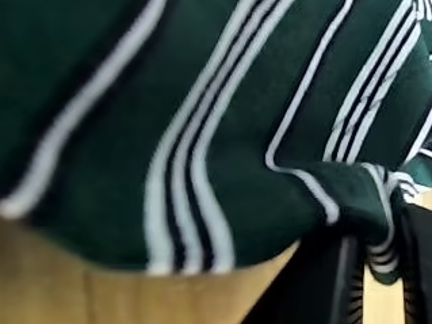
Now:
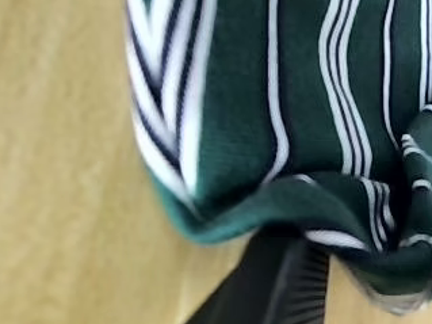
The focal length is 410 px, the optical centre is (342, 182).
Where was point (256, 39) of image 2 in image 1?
moved
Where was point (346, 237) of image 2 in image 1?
moved
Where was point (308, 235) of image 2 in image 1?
on the gripper
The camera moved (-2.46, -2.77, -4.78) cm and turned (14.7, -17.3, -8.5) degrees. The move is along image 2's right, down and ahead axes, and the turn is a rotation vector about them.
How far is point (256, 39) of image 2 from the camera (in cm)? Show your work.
Match in image 1: it moved, so can't triangulate
Estimated depth ≈ 10.9 cm
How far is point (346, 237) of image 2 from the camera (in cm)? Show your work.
Match in image 1: it moved, so can't triangulate
Estimated depth ≈ 8.4 cm
